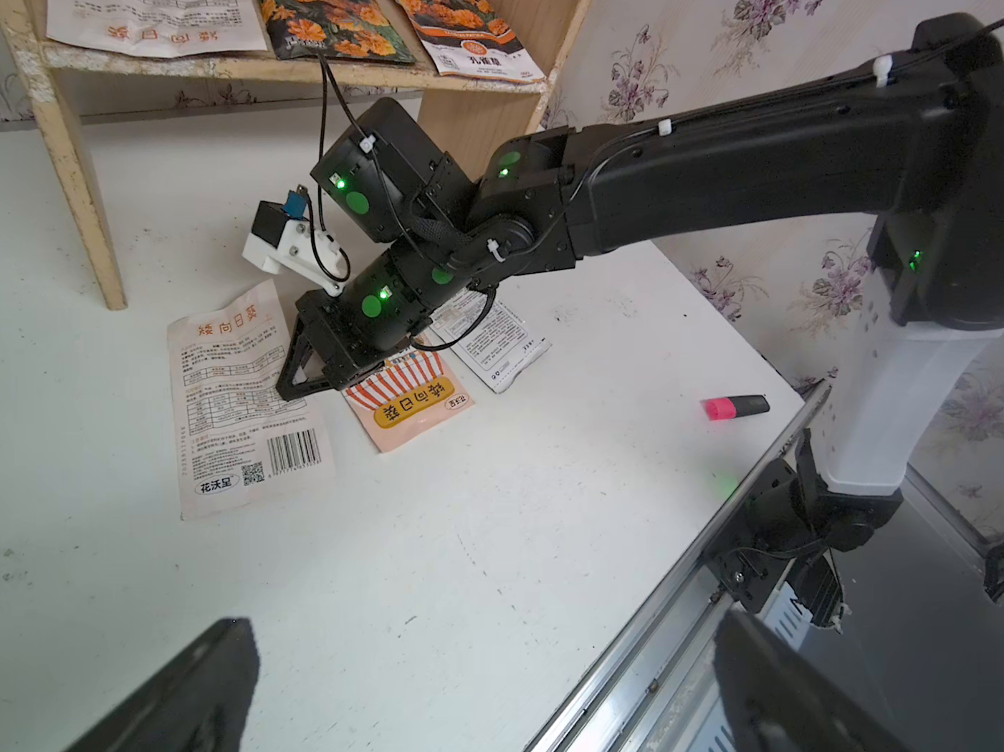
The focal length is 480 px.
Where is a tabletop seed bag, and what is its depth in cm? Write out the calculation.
Pixel: (239, 402)
Edge pixels: (208, 313), (262, 500)
Size in the image = sqrt((262 - 208)**2 + (500 - 313)**2) = 195 px
True size ~ 17.6 cm
Distance = focal length * true size / size in the image = 480 * 17.6 / 195 = 43.3 cm
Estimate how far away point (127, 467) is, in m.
0.36
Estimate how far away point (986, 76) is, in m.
0.21
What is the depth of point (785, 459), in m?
0.62
